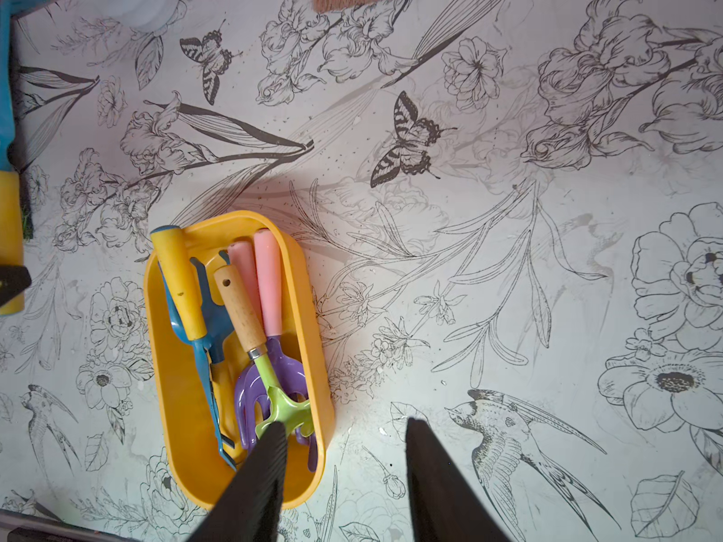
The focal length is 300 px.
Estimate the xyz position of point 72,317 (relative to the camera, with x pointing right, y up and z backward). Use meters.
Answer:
(-0.407, -0.061, -0.409)

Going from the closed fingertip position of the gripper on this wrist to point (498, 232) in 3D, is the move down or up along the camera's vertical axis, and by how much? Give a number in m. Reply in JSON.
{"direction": "up", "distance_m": 0.081}

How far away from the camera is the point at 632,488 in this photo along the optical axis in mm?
257

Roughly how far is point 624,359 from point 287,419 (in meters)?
0.292

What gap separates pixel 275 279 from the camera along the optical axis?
0.997 feet

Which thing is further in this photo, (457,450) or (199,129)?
(199,129)

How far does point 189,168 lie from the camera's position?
14.24 inches

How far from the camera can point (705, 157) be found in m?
0.247

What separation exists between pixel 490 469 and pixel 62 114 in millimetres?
681

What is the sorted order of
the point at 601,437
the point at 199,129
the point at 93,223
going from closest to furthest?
the point at 601,437
the point at 199,129
the point at 93,223

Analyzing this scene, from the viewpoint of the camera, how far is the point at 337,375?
31.6 cm

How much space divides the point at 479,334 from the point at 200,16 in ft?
1.529

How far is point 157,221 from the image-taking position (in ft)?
1.226

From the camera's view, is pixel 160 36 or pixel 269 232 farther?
pixel 160 36

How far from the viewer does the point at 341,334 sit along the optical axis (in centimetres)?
31.5

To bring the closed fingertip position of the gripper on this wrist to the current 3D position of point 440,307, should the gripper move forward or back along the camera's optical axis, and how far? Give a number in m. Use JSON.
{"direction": "forward", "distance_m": 0.196}

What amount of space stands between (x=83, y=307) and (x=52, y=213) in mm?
142

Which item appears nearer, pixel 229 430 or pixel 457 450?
pixel 457 450

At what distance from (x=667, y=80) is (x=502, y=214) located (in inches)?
5.99

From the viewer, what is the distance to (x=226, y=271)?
0.285 metres

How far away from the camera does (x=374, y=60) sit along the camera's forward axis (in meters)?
0.308

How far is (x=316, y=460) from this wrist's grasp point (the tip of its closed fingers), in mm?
200

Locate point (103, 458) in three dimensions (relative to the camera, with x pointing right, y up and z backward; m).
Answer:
(-0.344, -0.233, -0.392)

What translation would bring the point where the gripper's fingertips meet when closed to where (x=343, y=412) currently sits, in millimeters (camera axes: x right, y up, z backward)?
(-15, -85, -218)

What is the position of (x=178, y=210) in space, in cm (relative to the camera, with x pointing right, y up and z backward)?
(-22.7, 7.0, -36.5)

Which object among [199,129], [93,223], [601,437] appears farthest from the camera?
[93,223]

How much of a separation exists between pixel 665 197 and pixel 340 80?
0.300 metres
